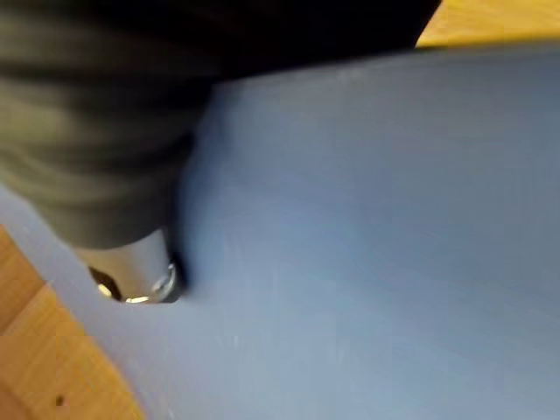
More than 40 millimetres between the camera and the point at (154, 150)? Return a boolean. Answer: true
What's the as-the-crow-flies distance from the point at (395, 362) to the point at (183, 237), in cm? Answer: 7.2 centimetres
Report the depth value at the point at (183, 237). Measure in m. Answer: 0.092 metres
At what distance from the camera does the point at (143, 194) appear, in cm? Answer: 8.6 centimetres
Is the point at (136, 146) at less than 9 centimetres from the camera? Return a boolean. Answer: true
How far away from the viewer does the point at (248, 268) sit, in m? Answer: 0.076 metres
